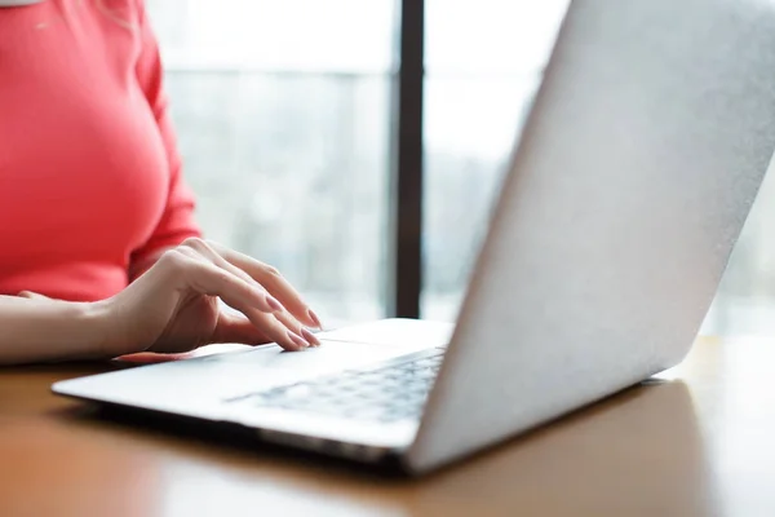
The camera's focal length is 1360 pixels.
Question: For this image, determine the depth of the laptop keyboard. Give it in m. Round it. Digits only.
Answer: 0.84

